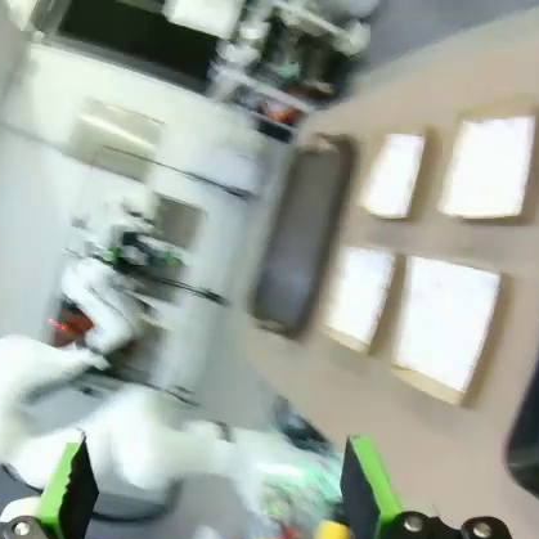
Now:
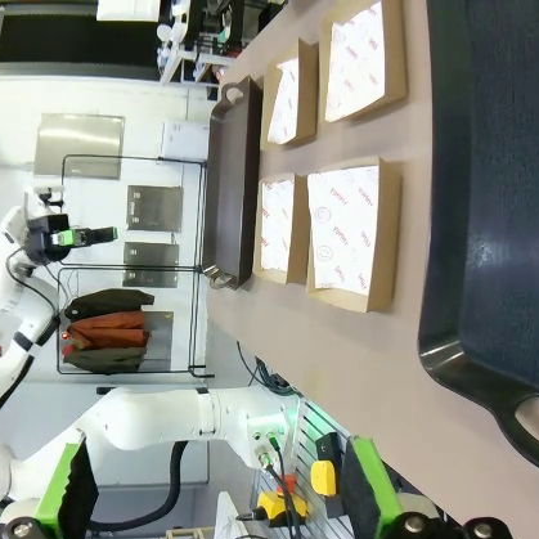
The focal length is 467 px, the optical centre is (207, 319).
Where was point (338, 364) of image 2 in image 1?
[400, 440]
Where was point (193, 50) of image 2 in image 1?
[255, 78]
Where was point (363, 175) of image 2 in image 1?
[477, 277]
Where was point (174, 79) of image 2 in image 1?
[225, 99]
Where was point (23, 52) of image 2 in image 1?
[84, 31]
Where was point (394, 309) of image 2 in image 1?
[477, 406]
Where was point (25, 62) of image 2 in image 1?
[82, 41]
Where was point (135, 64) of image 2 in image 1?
[185, 72]
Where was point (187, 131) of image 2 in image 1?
[227, 156]
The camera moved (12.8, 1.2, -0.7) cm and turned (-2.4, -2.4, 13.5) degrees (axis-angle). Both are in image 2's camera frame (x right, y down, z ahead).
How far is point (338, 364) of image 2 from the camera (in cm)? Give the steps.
In image 1: (400, 440)
Lens distortion: too large to triangulate
Depth by eye ≈ 51.5 cm
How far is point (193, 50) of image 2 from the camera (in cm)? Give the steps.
In image 1: (255, 78)
Lens distortion: too large to triangulate
Depth by eye ≈ 280.6 cm
